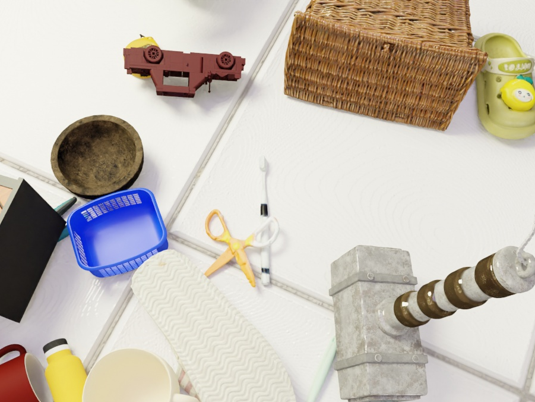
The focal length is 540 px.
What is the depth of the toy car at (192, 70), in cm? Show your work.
Edge pixels: (124, 67), (240, 77)
Actual span across the line of sight ~ 16.9 cm
Span in pixels = sqrt((240 - 124)**2 + (77 - 67)**2) = 116 px
Distance from the camera = focal length * actual span / span in pixels = 540 * 16.9 / 116 = 78.7 cm
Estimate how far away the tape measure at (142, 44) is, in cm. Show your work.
Edge pixels: (140, 34), (140, 78)
Actual span across the line of sight ~ 6.8 cm
Span in pixels = 78 - 34 = 44 px
Distance from the camera = focal length * actual span / span in pixels = 540 * 6.8 / 44 = 83.5 cm
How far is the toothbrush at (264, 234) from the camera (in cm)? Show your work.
Edge pixels: (262, 157), (265, 286)
Actual span across the line of sight ~ 17.5 cm
Span in pixels = sqrt((265 - 262)**2 + (286 - 157)**2) = 129 px
Distance from the camera = focal length * actual span / span in pixels = 540 * 17.5 / 129 = 73.3 cm
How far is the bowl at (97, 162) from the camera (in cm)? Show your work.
Edge pixels: (50, 157), (143, 157)
Actual span across the line of sight ~ 12.7 cm
Span in pixels = 143 - 50 = 93 px
Distance from the camera = focal length * actual span / span in pixels = 540 * 12.7 / 93 = 73.7 cm
